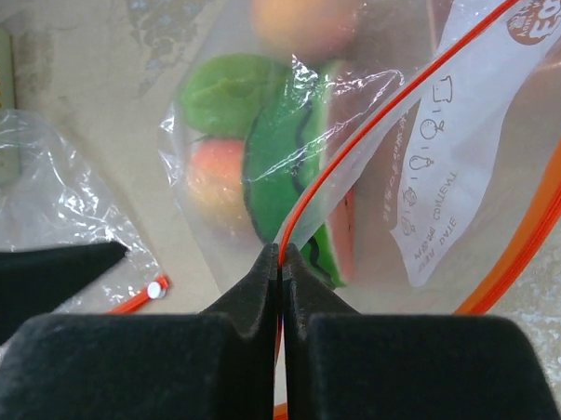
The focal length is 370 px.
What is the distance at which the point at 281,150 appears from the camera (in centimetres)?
20.0

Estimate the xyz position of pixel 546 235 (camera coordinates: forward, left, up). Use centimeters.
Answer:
(21.6, -16.0, -1.5)

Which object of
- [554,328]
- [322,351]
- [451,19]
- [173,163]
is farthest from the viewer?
[173,163]

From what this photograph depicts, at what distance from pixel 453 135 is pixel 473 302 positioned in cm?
12.2

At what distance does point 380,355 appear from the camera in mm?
32

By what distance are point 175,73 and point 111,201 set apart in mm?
149

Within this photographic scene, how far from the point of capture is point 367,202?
0.858ft

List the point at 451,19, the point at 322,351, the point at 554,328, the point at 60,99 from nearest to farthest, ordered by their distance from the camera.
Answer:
the point at 322,351 < the point at 451,19 < the point at 554,328 < the point at 60,99

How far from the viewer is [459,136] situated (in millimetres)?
171

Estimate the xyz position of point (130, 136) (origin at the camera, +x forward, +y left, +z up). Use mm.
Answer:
(375, 154, 76)

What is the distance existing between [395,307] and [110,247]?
192 millimetres

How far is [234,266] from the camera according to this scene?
318 mm

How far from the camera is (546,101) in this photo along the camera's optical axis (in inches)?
8.59

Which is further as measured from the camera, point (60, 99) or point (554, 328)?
point (60, 99)

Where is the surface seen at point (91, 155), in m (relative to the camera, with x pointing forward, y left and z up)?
(0.402, 0.208, 0.060)

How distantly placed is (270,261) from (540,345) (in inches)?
7.98

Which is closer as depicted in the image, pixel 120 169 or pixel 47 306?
pixel 47 306

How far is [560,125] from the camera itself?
217mm

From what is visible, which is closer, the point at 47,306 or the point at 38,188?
the point at 47,306

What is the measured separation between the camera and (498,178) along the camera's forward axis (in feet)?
0.759

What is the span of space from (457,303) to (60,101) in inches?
18.11

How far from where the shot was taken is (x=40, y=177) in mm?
439

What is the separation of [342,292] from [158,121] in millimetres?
239
